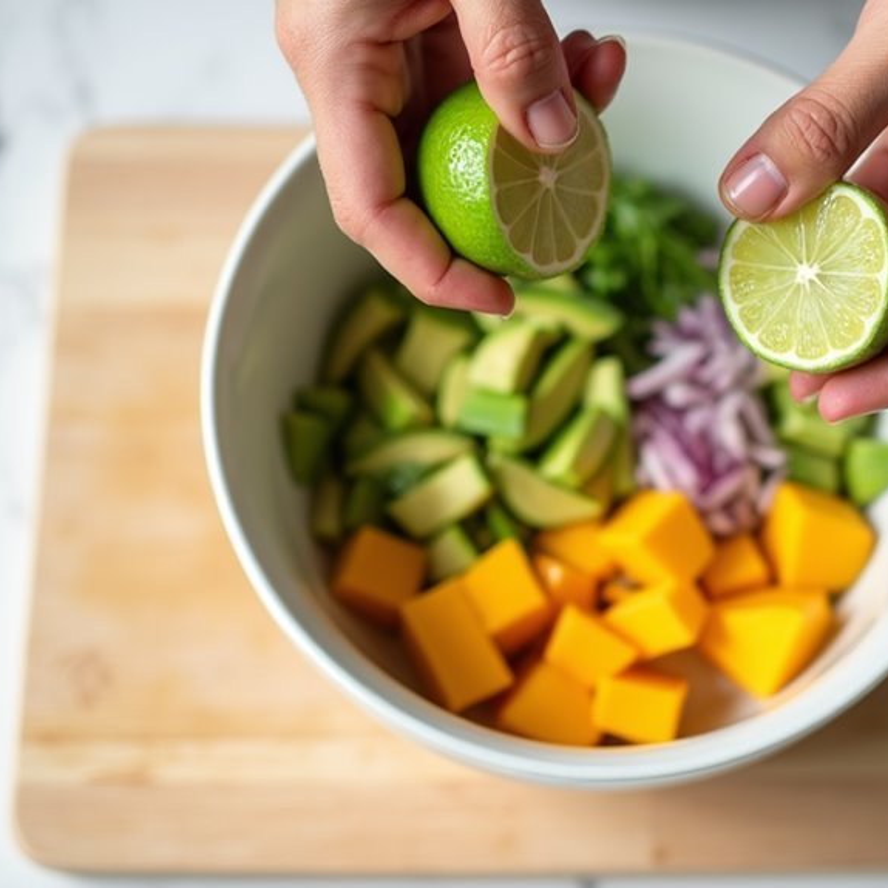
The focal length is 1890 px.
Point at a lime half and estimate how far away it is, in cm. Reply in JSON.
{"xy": [820, 281], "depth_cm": 48.2}
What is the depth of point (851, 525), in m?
0.556
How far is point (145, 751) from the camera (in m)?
0.560
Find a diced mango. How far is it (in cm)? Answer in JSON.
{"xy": [766, 637], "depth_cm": 53.8}
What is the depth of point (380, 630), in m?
0.563
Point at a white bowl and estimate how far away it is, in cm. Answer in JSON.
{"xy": [371, 667], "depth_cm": 50.9}
